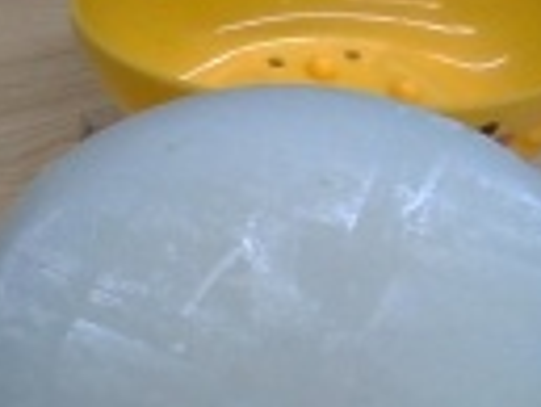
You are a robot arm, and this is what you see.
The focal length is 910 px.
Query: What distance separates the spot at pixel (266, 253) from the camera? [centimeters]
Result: 7.4
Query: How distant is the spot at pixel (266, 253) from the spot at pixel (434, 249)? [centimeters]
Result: 1.4
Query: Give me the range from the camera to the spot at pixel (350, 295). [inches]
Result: 2.9
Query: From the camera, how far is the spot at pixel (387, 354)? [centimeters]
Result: 7.1
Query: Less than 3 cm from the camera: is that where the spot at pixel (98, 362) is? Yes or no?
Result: No
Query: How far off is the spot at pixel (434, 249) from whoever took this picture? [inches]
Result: 3.0
